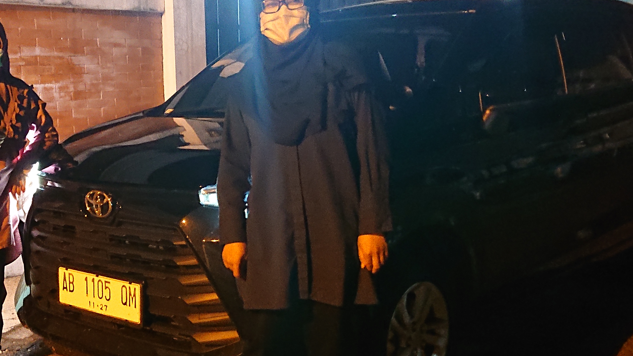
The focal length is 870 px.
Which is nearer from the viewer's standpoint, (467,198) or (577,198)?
(467,198)

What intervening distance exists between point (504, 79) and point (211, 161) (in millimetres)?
1630

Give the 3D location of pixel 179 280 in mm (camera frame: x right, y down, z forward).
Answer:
(-523, 391, 3255)

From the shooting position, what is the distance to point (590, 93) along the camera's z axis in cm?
506

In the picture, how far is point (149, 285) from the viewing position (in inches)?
132

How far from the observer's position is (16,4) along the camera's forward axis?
611cm

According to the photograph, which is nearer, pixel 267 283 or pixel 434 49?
pixel 267 283

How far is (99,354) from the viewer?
3511mm

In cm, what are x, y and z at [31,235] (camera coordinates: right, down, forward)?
(-132, 27, 387)

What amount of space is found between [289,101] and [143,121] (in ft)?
5.46

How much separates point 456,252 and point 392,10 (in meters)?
1.51

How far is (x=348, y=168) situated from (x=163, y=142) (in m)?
1.18

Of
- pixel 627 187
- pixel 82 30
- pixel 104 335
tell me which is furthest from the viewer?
pixel 82 30

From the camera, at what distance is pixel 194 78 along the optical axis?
4989 mm

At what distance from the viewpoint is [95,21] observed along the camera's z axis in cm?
676

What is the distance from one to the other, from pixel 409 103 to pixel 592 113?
170 cm

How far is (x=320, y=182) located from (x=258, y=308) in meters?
0.48

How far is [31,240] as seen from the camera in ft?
12.7

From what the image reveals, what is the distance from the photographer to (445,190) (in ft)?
12.1

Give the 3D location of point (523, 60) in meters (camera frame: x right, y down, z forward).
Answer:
(1.04, -0.60, 4.55)

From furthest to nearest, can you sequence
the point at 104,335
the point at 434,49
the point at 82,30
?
the point at 82,30, the point at 434,49, the point at 104,335

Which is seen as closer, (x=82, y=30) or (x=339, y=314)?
(x=339, y=314)

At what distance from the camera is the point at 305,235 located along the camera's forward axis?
3007 millimetres
